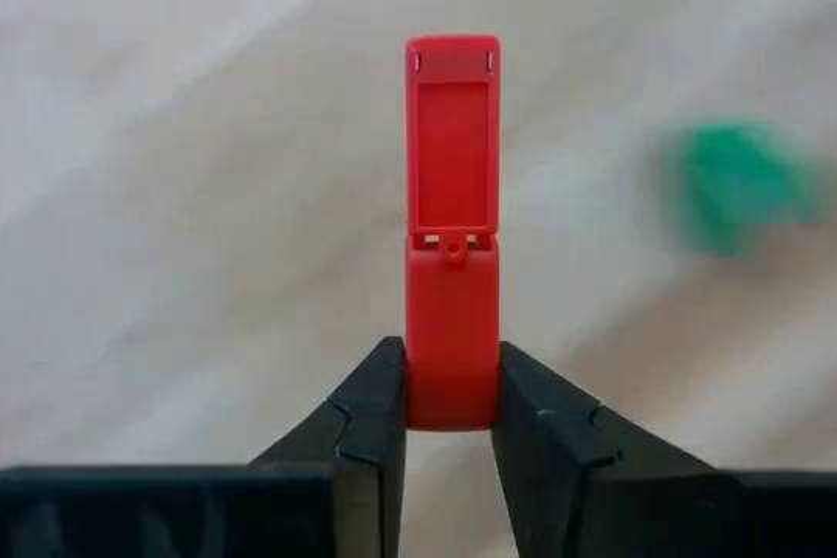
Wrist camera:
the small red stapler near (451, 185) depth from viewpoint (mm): 89
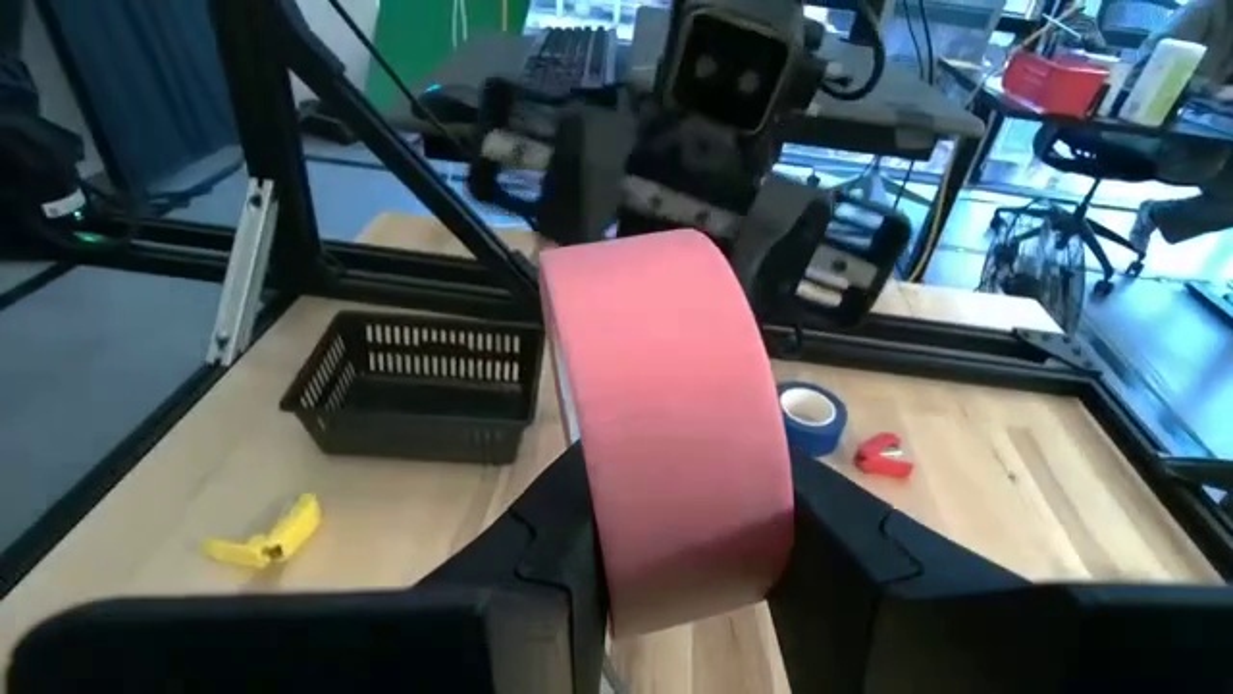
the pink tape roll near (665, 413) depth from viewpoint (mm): 78
